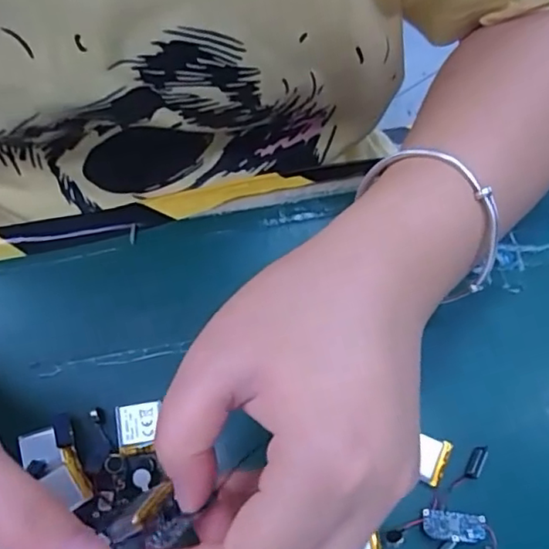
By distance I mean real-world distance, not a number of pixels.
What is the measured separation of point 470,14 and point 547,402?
0.188m

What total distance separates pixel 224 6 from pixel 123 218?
0.387ft

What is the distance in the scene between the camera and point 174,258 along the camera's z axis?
303 millimetres

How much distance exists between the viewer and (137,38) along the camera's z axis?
259 mm

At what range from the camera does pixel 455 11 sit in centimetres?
28.1

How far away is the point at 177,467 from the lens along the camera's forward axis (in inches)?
7.02

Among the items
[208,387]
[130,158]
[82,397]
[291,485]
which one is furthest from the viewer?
[130,158]

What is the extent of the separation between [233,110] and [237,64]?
0.106 ft

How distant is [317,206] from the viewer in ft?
1.010

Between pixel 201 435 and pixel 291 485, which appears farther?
pixel 201 435

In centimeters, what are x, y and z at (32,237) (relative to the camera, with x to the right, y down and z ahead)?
(-12.5, -1.9, 30.7)

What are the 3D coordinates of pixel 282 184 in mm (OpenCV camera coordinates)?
(4, -48, 315)

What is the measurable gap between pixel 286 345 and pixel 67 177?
226 mm

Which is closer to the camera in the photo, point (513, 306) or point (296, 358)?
point (296, 358)

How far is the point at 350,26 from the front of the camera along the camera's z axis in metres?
0.269

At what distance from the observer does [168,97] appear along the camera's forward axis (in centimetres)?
28.7

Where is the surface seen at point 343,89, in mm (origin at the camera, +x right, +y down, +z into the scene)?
(36, -96, 307)

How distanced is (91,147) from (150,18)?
97 mm

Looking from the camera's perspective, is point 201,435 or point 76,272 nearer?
point 201,435

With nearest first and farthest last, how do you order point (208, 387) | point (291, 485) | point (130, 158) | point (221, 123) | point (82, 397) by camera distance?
1. point (291, 485)
2. point (208, 387)
3. point (82, 397)
4. point (221, 123)
5. point (130, 158)

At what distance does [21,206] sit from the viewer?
1.138 feet

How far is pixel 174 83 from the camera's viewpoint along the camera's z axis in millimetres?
278
